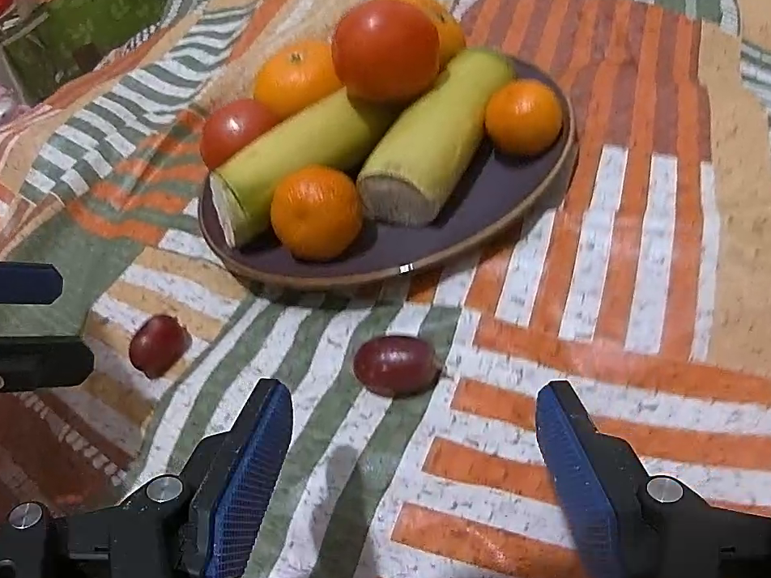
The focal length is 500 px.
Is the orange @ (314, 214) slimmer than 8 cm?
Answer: Yes
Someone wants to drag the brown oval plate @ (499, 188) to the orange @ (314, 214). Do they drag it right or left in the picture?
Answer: Left
